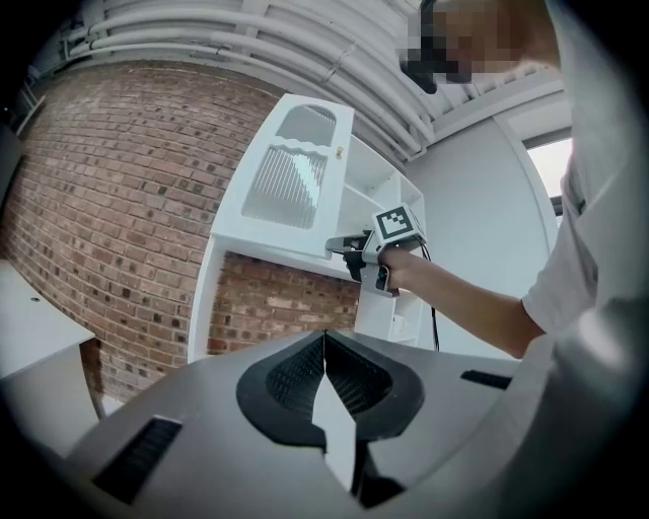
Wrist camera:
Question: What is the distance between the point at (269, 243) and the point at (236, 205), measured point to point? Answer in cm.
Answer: About 13.4 centimeters

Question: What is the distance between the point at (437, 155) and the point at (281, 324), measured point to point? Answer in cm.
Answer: About 191.7 centimeters

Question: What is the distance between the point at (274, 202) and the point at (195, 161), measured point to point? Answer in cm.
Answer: About 59.0 centimeters

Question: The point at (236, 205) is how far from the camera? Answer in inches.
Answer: About 13.7 inches

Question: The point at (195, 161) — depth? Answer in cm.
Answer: About 53.3 centimeters

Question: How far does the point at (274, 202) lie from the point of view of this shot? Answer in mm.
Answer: About 395 millimeters

